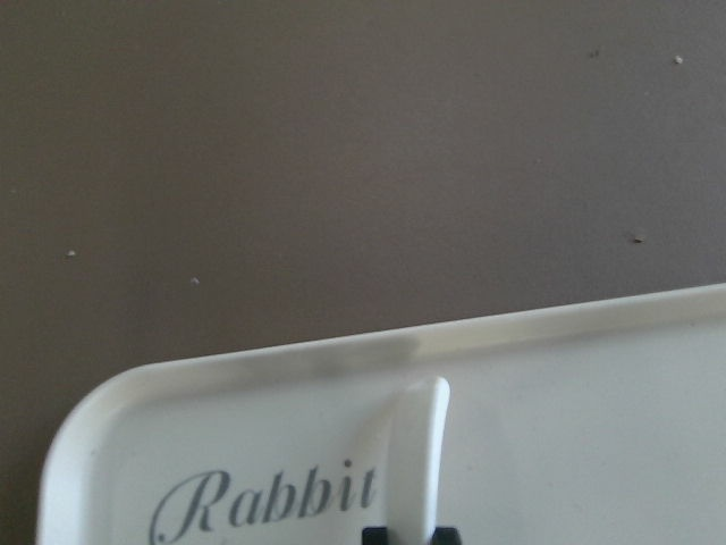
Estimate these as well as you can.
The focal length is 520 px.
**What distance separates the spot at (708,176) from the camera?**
The camera is 0.214 metres from the spot at (708,176).

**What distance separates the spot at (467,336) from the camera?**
The camera is 0.184 metres from the spot at (467,336).

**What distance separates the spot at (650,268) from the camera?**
The camera is 0.200 metres from the spot at (650,268).

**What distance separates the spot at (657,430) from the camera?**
The camera is 0.174 metres from the spot at (657,430).

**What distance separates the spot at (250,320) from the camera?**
The camera is 0.196 metres from the spot at (250,320).

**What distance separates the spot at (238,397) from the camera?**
The camera is 0.182 metres from the spot at (238,397).

